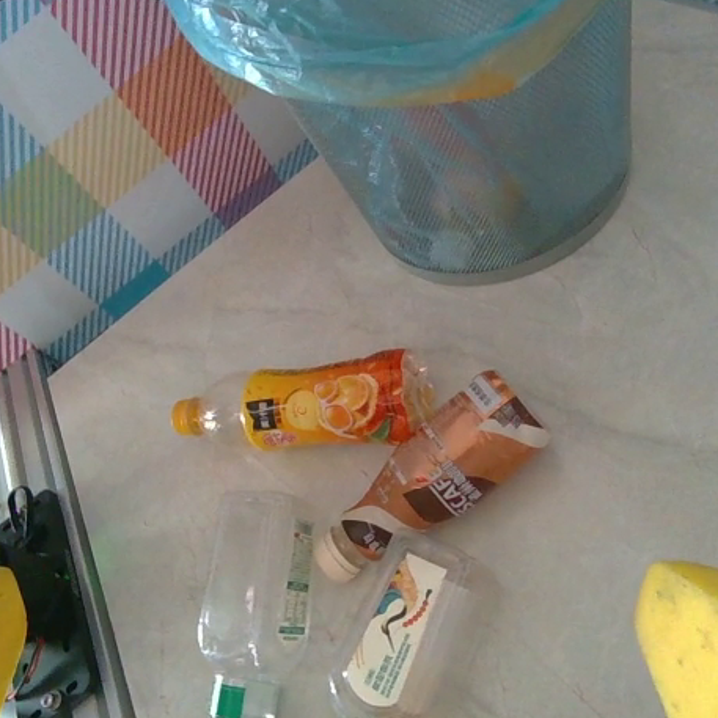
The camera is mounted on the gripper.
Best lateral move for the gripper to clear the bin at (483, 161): left.
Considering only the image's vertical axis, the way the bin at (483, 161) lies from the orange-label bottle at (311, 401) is up.
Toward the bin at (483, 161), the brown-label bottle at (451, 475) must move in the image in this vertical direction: up.
